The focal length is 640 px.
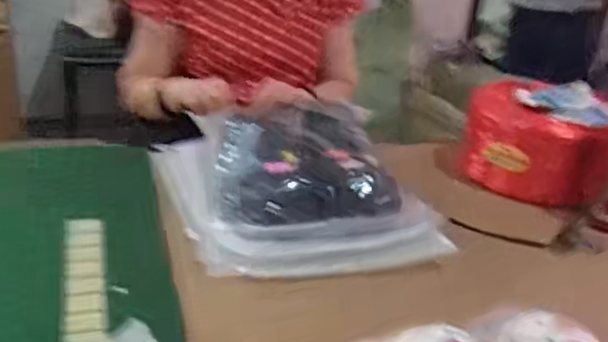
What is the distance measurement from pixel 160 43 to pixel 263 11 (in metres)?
0.23

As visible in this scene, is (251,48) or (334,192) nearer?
(334,192)

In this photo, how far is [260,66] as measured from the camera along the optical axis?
1.13 metres

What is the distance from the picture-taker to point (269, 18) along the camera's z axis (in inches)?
45.03

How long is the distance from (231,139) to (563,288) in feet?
2.88

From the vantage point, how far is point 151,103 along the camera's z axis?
3.698 feet

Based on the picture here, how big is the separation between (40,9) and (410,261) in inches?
76.60

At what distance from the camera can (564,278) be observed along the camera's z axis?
1.36 meters

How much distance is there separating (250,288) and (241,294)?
0.01m

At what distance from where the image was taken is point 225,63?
1114 millimetres

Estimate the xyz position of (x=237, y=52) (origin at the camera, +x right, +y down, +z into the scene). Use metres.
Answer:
(-0.117, -0.208, 1.115)

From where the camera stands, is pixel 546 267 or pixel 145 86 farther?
pixel 546 267

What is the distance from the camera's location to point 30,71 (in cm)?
235.2

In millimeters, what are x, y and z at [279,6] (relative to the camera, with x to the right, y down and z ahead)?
(-44, -297, 1153)

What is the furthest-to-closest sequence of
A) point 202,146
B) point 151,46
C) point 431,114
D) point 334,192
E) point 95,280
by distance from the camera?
point 431,114 → point 151,46 → point 202,146 → point 334,192 → point 95,280

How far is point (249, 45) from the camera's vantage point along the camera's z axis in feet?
3.68

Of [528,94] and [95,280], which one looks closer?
[95,280]

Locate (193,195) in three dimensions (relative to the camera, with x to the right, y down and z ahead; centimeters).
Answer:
(-15.2, 3.3, 87.4)

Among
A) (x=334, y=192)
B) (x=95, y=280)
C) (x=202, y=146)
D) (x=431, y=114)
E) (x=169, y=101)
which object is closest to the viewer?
(x=95, y=280)

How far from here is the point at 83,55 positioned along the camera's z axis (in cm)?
216.6

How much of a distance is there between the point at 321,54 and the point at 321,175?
0.41 metres

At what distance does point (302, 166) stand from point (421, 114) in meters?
0.62

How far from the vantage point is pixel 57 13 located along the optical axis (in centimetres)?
230.1
